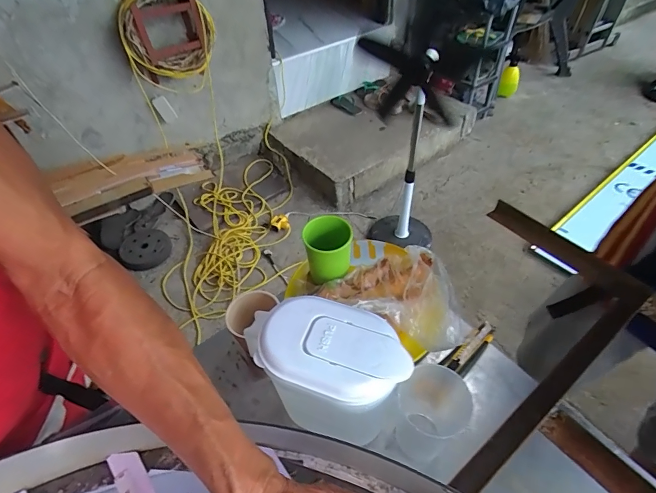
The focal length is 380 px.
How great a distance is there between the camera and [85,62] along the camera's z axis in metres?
1.462

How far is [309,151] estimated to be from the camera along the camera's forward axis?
6.435 feet

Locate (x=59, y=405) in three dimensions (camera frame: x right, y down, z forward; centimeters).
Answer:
(-37.9, 22.5, 53.2)

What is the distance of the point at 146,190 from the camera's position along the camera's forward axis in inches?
57.54

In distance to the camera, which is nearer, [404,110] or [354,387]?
[354,387]

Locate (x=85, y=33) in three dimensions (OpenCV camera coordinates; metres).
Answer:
(-0.907, -0.797, 1.410)

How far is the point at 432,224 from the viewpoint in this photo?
1788 millimetres

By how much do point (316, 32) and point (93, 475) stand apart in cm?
272.1

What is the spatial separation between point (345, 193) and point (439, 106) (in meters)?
0.675

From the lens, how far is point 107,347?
288 mm

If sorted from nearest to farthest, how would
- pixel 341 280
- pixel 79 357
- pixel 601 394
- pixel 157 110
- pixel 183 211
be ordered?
pixel 79 357, pixel 341 280, pixel 601 394, pixel 157 110, pixel 183 211

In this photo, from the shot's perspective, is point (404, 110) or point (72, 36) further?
point (404, 110)

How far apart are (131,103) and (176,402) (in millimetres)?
1643

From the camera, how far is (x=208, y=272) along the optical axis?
1.657m

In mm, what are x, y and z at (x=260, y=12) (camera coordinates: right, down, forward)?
(-308, -1064, 1712)

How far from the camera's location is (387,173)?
1.819m

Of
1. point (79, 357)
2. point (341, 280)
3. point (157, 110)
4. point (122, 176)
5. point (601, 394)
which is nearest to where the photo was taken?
point (79, 357)

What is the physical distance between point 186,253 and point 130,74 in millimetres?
770

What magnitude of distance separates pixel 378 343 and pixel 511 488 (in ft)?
0.883

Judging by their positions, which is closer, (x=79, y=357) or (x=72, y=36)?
(x=79, y=357)

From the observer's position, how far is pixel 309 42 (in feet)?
8.395

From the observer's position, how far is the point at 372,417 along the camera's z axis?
49.2 centimetres

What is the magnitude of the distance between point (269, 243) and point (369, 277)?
1.186 metres
